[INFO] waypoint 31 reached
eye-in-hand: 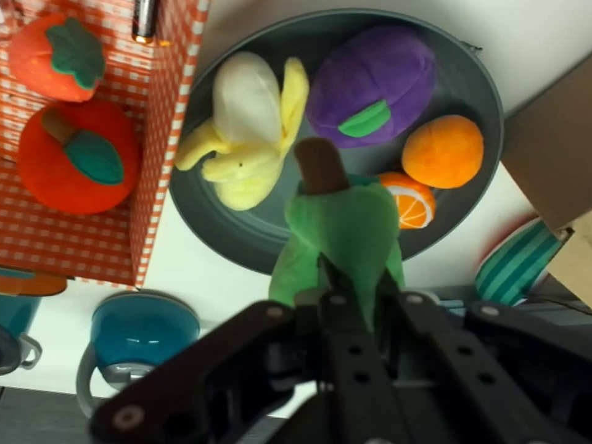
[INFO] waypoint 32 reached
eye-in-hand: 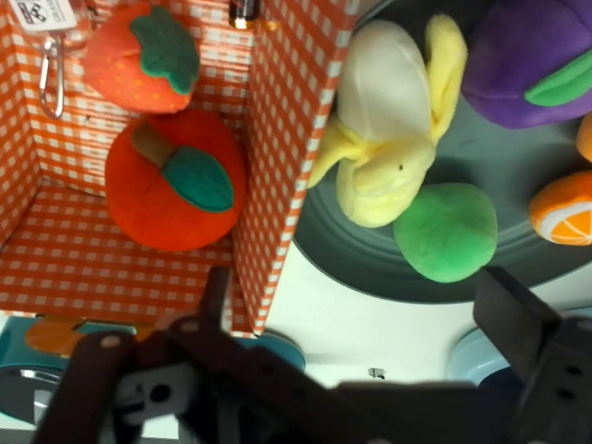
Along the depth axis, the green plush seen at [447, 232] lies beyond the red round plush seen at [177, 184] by 6.0 centimetres.
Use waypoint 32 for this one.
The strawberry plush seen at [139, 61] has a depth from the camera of 19.8 centimetres.
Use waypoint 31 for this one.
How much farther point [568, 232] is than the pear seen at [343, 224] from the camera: 12.8 centimetres.
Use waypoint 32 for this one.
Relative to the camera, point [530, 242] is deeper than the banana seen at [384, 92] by 13.5 centimetres.
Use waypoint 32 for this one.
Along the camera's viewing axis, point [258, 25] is 23.1 centimetres out.
